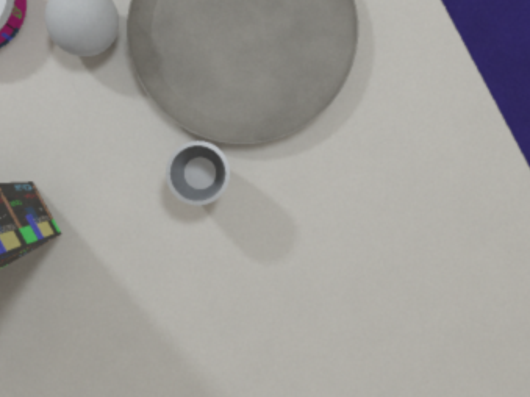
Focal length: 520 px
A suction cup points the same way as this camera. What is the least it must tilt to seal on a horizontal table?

6°

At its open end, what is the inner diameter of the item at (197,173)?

1.6in

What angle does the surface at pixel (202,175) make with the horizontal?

0°

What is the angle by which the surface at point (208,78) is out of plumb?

90°

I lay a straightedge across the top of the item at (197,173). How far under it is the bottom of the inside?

2.0in

